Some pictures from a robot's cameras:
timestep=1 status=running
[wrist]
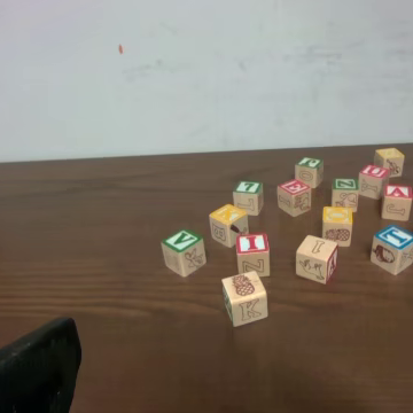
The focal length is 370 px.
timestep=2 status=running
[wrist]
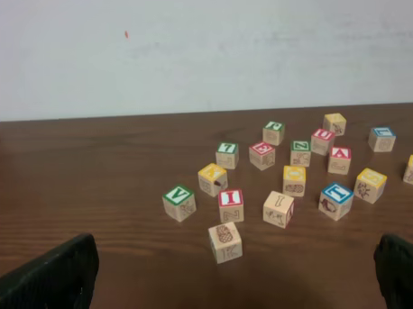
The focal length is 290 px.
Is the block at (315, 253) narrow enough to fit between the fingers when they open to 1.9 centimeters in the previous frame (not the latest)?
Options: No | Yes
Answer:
No
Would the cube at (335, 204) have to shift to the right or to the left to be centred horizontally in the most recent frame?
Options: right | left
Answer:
left
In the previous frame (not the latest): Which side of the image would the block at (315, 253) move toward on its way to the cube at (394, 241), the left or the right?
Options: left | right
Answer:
right
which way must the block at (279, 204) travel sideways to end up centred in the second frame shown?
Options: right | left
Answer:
left
